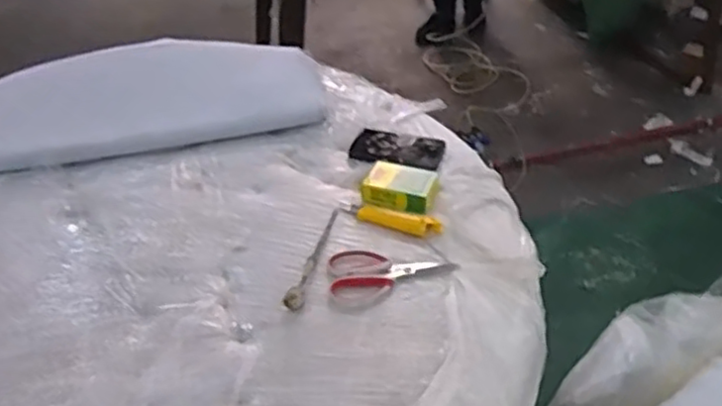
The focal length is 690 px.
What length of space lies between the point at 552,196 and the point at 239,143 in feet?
4.35

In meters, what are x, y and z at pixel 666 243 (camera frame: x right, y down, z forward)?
(0.942, 0.124, 2.071)

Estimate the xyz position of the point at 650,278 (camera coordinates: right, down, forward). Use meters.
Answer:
(0.834, 0.218, 1.934)

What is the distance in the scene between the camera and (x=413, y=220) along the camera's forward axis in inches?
42.47

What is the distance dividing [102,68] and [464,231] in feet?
2.63

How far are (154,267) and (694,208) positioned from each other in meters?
1.78

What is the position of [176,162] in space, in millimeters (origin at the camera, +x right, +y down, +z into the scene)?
(-324, -70, 1238)

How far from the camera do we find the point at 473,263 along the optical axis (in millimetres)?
1017

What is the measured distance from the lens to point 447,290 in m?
0.98

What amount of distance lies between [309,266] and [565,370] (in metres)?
0.94

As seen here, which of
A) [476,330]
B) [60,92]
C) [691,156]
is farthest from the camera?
[691,156]

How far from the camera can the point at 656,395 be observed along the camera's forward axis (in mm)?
1495

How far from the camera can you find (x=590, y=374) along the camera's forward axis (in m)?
1.58

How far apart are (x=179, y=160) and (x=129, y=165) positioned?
0.09 metres

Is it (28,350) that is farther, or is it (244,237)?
(244,237)

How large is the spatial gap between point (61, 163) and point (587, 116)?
2.11 meters

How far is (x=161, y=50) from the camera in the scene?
1467mm

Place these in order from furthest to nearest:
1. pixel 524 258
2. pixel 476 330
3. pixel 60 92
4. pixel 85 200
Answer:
pixel 60 92
pixel 85 200
pixel 524 258
pixel 476 330

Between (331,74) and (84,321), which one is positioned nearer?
(84,321)

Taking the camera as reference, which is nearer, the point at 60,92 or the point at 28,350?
the point at 28,350

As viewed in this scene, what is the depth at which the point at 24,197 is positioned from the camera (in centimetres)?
117.2

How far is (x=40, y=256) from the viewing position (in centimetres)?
105.9

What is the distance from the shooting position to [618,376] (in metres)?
1.53
